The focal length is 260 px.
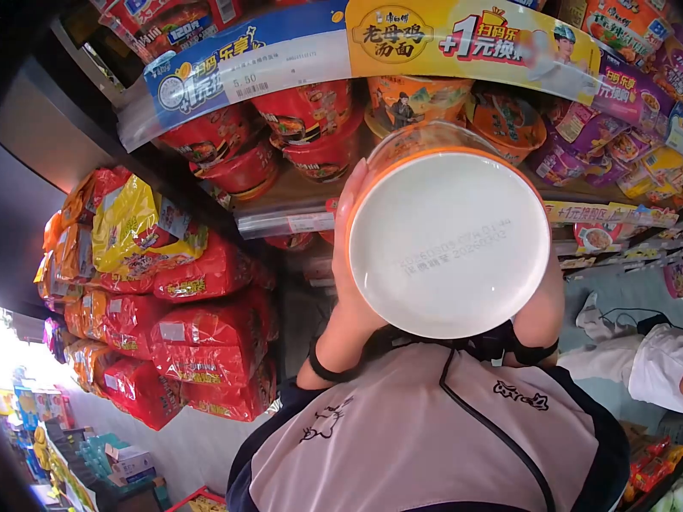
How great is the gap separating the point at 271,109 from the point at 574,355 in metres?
1.424

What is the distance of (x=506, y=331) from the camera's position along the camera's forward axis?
0.931ft

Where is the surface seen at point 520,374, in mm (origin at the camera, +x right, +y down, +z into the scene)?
(195, 131, 219)

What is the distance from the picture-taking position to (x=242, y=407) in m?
0.434

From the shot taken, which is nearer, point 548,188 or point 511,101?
point 511,101

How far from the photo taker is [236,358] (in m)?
0.377

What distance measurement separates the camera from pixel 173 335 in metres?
0.378

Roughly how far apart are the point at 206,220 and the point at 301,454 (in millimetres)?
361

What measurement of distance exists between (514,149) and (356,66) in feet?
0.861

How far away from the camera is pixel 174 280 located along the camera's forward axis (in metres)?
0.425

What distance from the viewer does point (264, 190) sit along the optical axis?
1.365 ft

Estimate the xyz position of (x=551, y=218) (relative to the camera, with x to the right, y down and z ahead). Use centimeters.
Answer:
(36.3, -7.2, 34.7)

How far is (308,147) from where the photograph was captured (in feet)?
0.980

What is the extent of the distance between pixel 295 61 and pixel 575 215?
0.509 m

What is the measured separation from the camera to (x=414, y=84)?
19.2 centimetres

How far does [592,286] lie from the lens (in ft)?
3.546

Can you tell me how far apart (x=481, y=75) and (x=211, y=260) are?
1.483ft

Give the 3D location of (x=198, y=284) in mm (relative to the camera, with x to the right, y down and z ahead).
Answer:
(-255, 48, 416)

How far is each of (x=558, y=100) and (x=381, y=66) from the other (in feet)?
0.993
